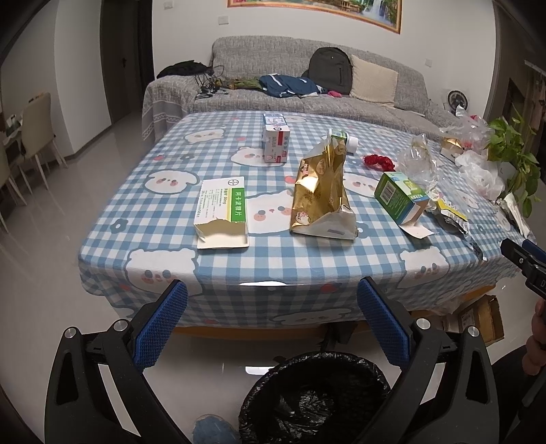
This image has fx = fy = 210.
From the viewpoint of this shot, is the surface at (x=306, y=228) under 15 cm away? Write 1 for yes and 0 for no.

0

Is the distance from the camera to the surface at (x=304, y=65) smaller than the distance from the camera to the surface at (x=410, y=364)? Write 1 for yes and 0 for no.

0

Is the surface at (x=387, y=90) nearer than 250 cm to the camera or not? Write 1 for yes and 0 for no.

1

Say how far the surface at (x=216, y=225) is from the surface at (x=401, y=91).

200.1 cm.

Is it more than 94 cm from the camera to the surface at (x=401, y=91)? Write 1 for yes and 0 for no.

1

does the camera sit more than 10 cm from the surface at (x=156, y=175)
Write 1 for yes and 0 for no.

1

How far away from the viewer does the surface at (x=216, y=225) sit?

23.6 cm.

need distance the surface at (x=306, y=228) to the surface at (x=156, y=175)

28.7 cm.

